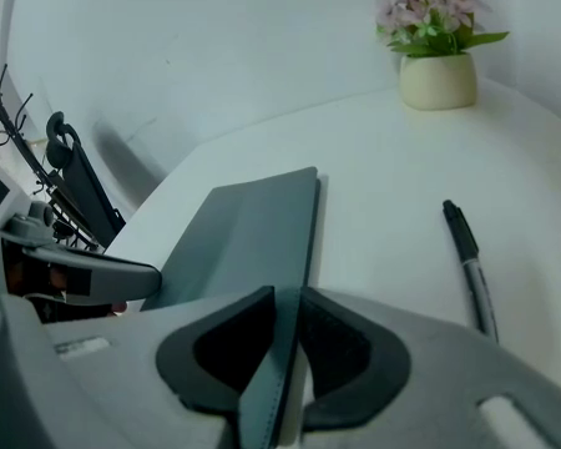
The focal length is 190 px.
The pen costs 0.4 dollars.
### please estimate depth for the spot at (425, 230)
0.117 metres

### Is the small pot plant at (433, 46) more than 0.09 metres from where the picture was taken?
yes

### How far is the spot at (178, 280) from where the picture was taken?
0.169 metres

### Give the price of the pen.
0.4 dollars

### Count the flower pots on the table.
One flower pot

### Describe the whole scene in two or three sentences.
A gripper with black fingertips is in the foreground, over a white tabletop with a dark, flat, book-like object on it. A pen lies to the right, and a cream pot with pink flowers and green leaves stands at the back. Part of some dark equipment with cables shows at the left edge, in front of a pale wall.

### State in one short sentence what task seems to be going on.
A robot gripper seems to be reaching for or grasping a dark notebook on a white table.

